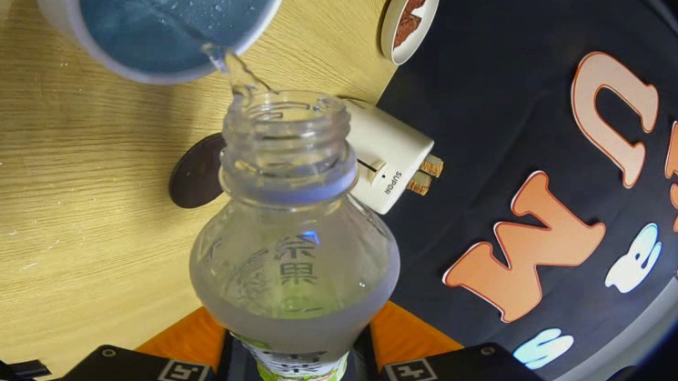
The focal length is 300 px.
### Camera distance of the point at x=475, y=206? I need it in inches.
I'd estimate 23.3 in.

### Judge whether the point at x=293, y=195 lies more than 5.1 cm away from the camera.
Yep

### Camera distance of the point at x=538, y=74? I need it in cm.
About 49.6 cm.

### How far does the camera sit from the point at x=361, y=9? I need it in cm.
About 29.4 cm.

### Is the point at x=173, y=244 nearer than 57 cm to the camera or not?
Yep

